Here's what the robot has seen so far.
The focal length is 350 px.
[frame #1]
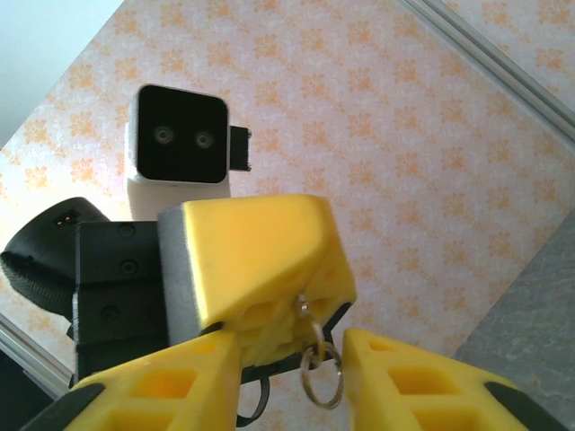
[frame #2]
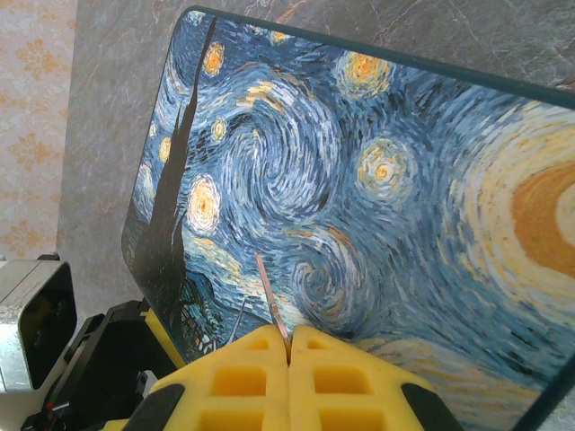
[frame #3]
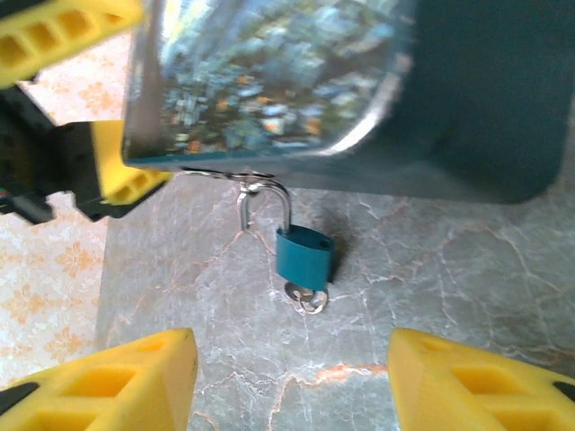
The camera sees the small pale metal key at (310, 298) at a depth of 16.4 centimetres.
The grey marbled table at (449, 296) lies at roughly 11.3 centimetres from the camera.
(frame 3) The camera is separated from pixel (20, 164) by 15.8 centimetres.
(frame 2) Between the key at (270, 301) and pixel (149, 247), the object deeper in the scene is pixel (149, 247).
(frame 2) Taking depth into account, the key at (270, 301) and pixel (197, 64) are 9.7 centimetres apart.
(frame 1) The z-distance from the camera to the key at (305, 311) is 9.5 centimetres.
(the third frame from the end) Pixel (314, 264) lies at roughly 8.3 centimetres from the camera.
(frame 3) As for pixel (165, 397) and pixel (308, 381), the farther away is pixel (308, 381).
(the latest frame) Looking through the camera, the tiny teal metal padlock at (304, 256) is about 14.1 centimetres away.
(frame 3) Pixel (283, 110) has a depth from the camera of 6.6 centimetres.
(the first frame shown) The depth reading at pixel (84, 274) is 12.4 centimetres.
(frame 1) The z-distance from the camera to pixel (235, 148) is 17.9 centimetres.
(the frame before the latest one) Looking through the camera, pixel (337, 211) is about 9.0 centimetres away.
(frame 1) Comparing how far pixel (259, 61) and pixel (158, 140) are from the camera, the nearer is pixel (158, 140).
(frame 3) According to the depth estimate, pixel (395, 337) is 8.8 centimetres from the camera.
